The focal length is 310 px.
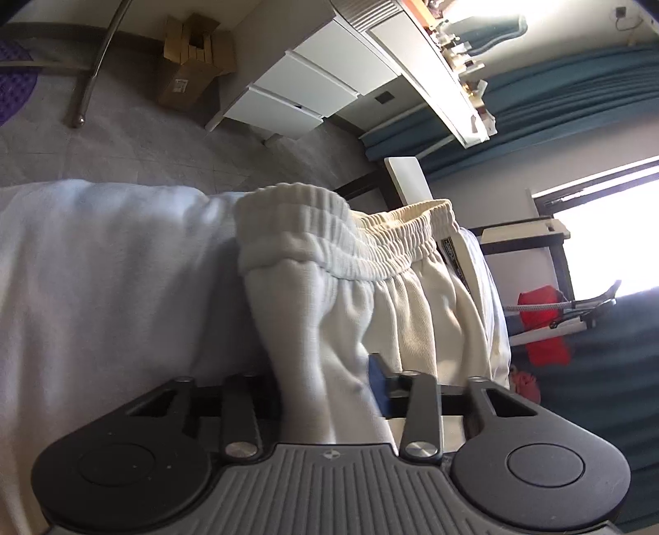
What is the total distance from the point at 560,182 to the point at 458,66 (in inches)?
34.48

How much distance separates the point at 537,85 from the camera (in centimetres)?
118.6

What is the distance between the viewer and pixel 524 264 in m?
1.470

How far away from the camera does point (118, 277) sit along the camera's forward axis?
4.34 inches

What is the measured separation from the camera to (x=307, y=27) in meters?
0.602

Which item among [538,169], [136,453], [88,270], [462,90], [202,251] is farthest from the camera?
[538,169]

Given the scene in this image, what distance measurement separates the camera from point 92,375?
0.089m

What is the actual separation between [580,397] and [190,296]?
192.3cm

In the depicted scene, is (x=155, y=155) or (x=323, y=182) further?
(x=323, y=182)

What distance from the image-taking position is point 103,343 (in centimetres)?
9.7

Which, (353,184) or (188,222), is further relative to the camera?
(353,184)

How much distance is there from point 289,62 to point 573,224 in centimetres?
171.5

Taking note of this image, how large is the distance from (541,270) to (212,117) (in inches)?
68.72

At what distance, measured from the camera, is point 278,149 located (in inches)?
47.00

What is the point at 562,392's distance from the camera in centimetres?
128.8

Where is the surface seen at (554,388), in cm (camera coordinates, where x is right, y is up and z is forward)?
(124.7, -57.7, 132.1)

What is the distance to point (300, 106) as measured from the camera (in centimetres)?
91.2

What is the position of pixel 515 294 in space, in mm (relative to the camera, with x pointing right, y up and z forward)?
(1027, -50, 1504)

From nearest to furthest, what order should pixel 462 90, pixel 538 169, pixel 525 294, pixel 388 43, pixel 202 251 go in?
pixel 202 251, pixel 388 43, pixel 462 90, pixel 525 294, pixel 538 169

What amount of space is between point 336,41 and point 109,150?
0.696 meters

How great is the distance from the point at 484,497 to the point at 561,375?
181.7 centimetres

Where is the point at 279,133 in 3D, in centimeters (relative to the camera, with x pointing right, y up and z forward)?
(-19.6, 56.7, 103.1)
